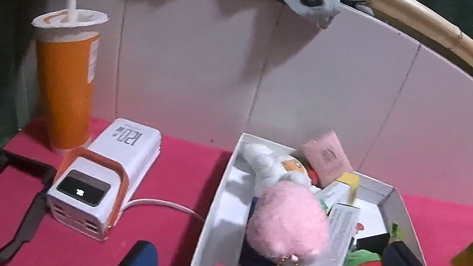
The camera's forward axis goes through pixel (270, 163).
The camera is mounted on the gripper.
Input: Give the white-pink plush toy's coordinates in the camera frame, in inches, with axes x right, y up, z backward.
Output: (0.5, -1.6, -7.0)
